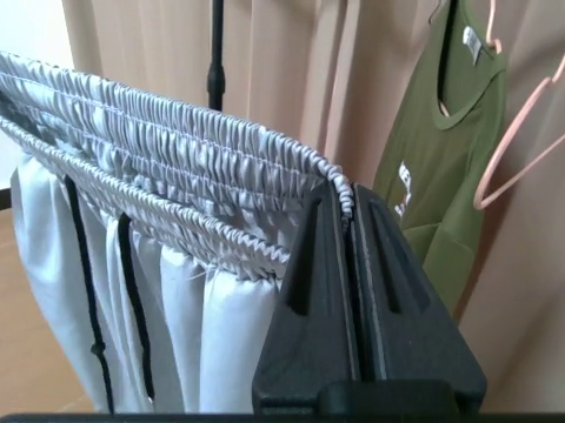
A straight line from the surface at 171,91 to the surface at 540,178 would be 87.1cm long.
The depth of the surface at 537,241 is 54.3cm.
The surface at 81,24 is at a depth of 115.2cm.
